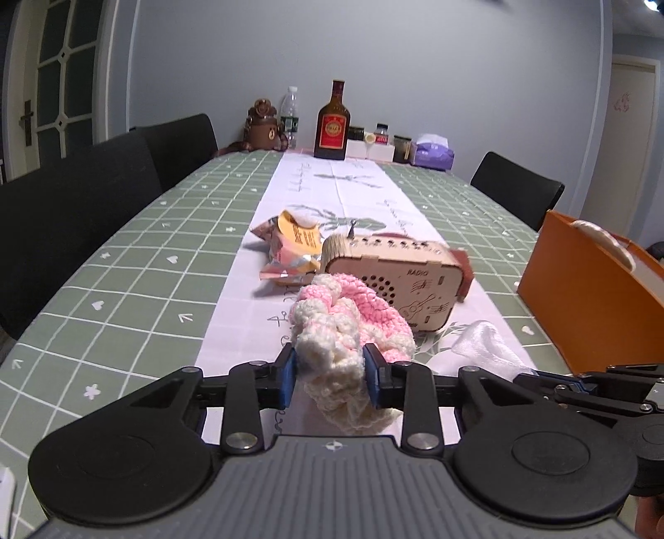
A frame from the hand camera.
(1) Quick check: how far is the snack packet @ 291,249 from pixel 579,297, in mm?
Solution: Close to 298 mm.
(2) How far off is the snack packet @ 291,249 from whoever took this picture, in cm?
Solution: I'd say 29.6 cm.
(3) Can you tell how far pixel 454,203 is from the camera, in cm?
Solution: Roughly 66.9 cm.
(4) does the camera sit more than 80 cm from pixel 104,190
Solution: nope
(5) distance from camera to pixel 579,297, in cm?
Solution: Maybe 24.1 cm.
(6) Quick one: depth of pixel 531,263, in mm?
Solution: About 329 mm.
